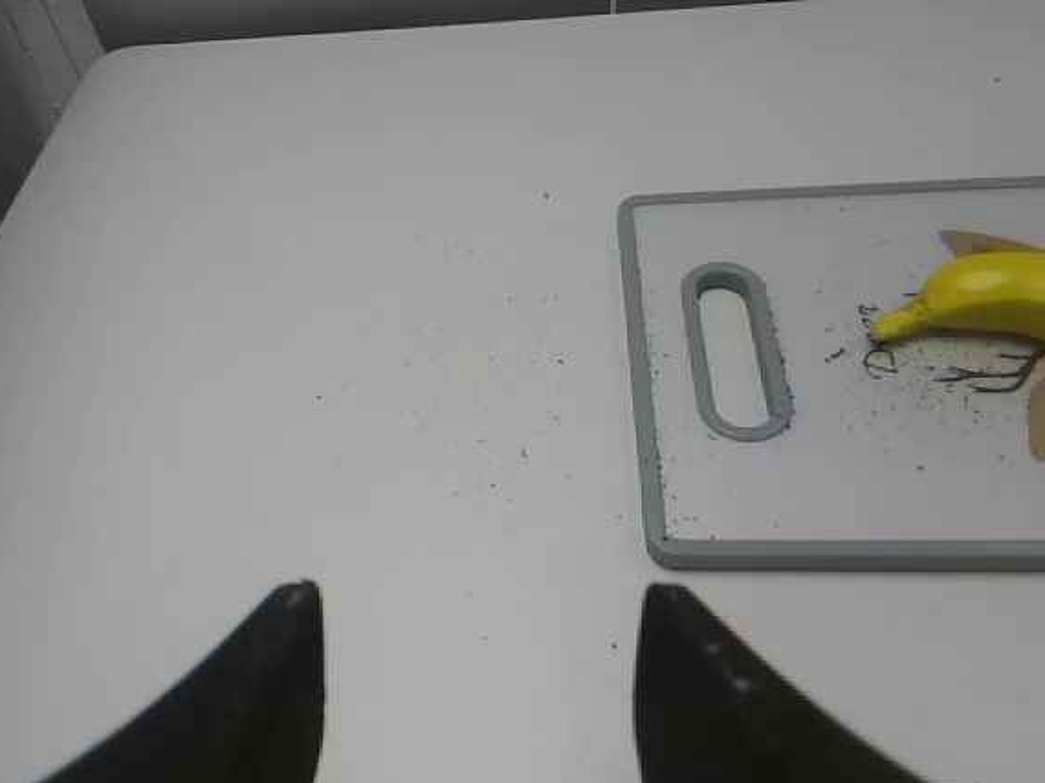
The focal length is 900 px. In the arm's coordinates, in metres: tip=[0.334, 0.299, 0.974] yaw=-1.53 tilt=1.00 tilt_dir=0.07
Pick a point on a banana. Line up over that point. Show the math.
Banana: at (985, 292)
Spot straight below the gripper: below the image
Gap right in the image ≈ 0.217 m
Gap up in the image ≈ 0.239 m
Image right, in the arm's axes = (cos(yaw), sin(yaw)) = (cos(-1.53), sin(-1.53)) = (0.041, -0.999)
Image up, in the arm's axes = (-sin(yaw), cos(yaw)) = (0.999, 0.041)
Move = gap right · image right + gap up · image up = 0.217 · (0.041, -0.999) + 0.239 · (0.999, 0.041) = (0.248, -0.207) m
New position = tip + move = (0.334, 0.299) + (0.248, -0.207) = (0.582, 0.092) m
Length of the move = √(0.248² + (-0.207)²) = 0.323 m
Lined up before the move (within 0.02 m)? 0.323 ≥ 0.02, so no
